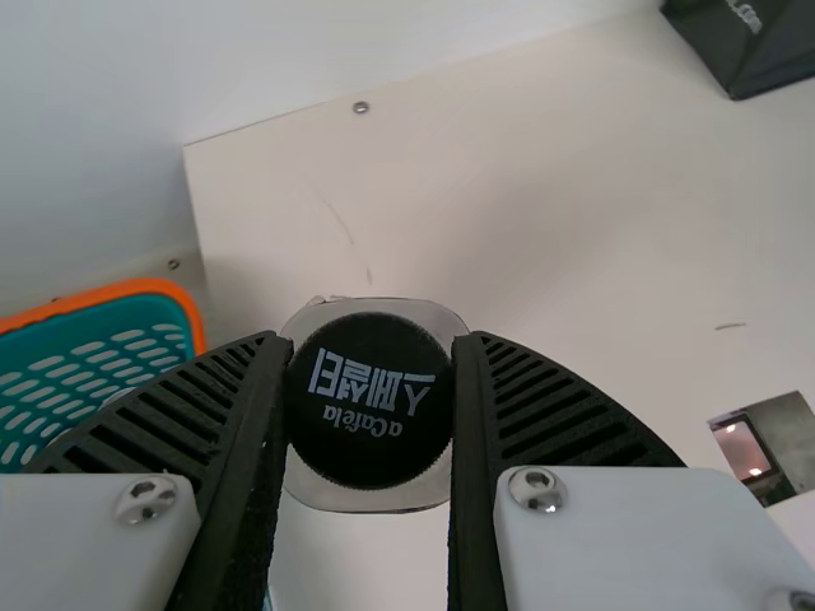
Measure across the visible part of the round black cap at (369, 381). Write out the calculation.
True size: about 3.8 cm
Opposite edges: (369, 313), (369, 488)
Apparent size = 488 - 313 = 175 px
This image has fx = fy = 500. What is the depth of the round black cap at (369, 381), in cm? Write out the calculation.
Distance = focal length * true size / apparent size = 500 * 3.8 / 175 = 10.9 cm
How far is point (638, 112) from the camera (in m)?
0.445
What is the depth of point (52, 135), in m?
0.410
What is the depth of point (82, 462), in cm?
7.9
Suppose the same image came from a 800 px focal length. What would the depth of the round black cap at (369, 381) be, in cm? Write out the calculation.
Distance = focal length * true size / apparent size = 800 * 3.8 / 175 = 17.4 cm
